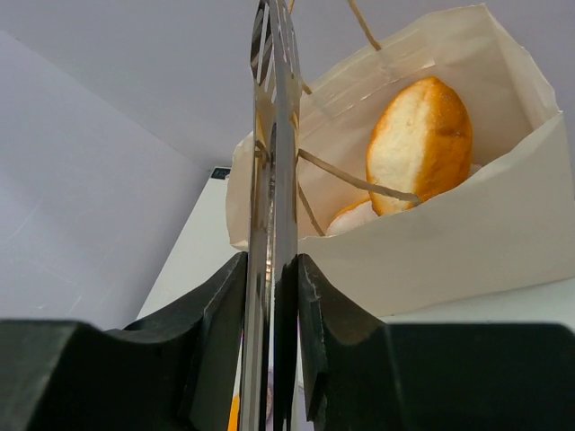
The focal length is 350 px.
What is the projected distance from the fingertips to the open paper bag at (449, 242) along the approach direction, in cm? Write numbers in words. -> Nine centimetres.
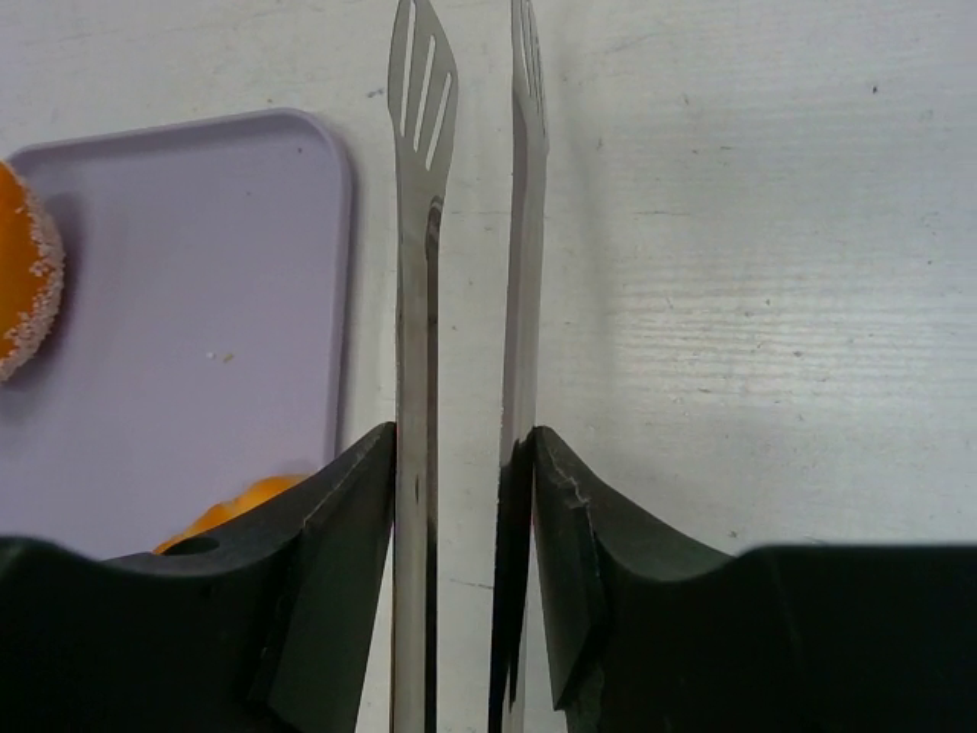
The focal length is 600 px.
What is the projected distance from the fingertips to the roll at (19, 290) along the approach direction, in cm? Write numbers in words. -> Eleven centimetres.
